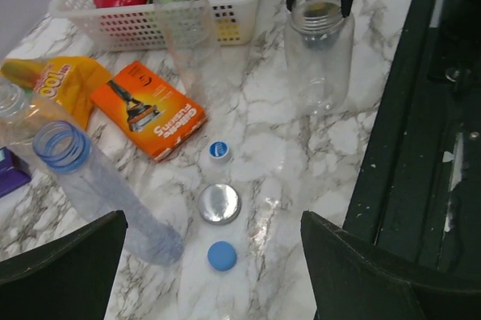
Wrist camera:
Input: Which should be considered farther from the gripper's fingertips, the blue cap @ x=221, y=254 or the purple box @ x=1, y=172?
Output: The purple box.
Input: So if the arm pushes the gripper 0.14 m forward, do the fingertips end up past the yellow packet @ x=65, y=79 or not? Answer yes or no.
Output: No.
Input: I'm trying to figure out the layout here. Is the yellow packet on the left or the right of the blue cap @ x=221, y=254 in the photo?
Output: Left.
